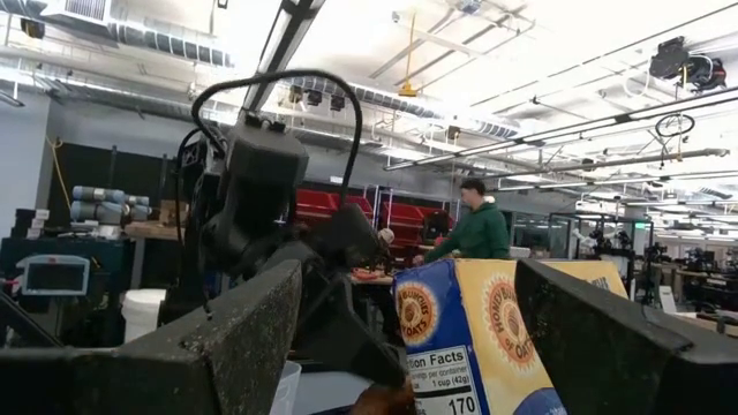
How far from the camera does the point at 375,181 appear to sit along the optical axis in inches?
198.69

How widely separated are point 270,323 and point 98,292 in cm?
286.3

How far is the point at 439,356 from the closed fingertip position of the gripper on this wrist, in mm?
69

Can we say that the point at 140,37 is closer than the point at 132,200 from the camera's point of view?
No

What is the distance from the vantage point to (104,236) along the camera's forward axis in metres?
2.303

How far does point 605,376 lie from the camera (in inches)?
2.80

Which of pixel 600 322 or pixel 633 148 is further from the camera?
pixel 633 148

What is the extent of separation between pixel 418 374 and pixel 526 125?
16.094ft

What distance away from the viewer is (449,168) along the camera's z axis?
532.6 cm

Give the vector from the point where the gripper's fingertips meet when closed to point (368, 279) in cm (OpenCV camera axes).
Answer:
(-3.4, 56.9, 302.7)

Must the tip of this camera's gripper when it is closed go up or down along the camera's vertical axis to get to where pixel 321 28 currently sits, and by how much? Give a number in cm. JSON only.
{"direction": "up", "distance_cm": 164.8}

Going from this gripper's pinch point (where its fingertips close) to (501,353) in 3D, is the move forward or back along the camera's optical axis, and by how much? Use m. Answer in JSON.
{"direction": "forward", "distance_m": 0.053}

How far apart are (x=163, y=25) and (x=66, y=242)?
86.91 inches

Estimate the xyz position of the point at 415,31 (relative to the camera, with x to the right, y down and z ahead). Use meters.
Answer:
(0.386, -1.547, 3.223)

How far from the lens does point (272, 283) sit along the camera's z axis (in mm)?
87

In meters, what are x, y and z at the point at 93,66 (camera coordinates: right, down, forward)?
(-2.916, -1.508, 3.873)

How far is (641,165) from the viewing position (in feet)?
15.163

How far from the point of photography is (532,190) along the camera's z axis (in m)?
4.991

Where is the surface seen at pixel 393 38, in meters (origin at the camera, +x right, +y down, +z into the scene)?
(0.206, -1.565, 3.395)

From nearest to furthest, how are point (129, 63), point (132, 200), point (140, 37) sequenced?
1. point (132, 200)
2. point (140, 37)
3. point (129, 63)

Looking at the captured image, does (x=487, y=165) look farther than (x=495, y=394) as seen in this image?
Yes

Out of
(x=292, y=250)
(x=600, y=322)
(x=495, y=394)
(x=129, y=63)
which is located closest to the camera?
(x=600, y=322)

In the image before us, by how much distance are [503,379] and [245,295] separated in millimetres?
126

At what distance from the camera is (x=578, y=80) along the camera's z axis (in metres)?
3.675

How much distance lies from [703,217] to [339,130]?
457.4cm

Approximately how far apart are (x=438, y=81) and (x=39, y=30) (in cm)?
402.3

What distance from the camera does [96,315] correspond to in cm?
250.2
